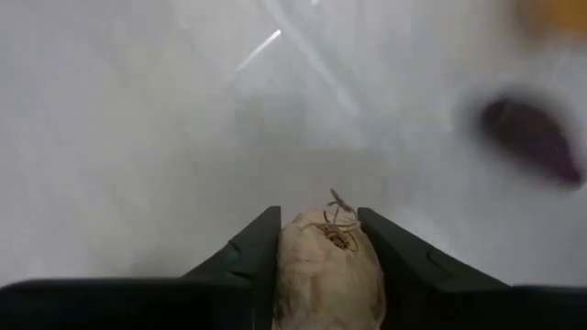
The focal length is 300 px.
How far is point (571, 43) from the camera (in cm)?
13.5
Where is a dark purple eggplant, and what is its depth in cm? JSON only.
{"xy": [520, 126], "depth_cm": 13.6}
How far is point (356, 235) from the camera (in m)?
0.083
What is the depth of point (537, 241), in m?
0.148
